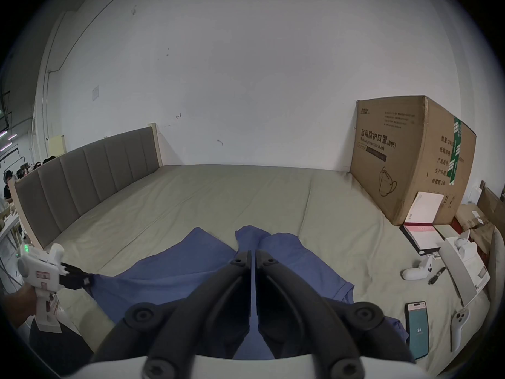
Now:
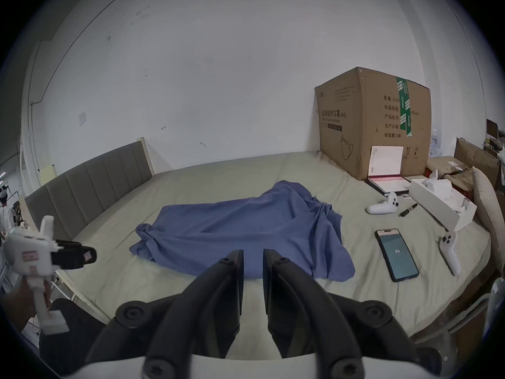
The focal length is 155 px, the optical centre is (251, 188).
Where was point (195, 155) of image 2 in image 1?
[209, 153]
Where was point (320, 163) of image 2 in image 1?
[352, 193]
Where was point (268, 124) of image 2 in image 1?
[298, 132]
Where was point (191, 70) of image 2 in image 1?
[219, 56]
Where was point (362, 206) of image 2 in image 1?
[398, 267]
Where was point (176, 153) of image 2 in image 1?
[188, 147]
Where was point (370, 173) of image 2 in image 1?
[407, 219]
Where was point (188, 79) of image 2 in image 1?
[214, 66]
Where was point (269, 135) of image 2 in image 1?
[298, 145]
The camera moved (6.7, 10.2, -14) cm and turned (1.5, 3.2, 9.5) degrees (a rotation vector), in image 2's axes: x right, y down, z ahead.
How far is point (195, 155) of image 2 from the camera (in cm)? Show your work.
Match in image 1: (209, 153)
Lens distortion: small
Corrected for the turn = (209, 153) rotated by (-1.5, -3.2, -9.5) degrees = (195, 165)
Parallax in y = 165 − 155 = 10 px
Pixels from centre = 165 − 188 = -23 px
Depth = (focal length × move down − pixels from centre × move ahead) ÷ parallax = (155 × 10.2 − (-23) × (-14)) ÷ 10 = (1581 − 322) ÷ 10 = 1259 ÷ 10 = 125.9 cm
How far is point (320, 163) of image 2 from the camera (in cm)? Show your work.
Match in image 1: (352, 193)
Lens distortion: too large to triangulate
Depth ≈ 84.7 cm
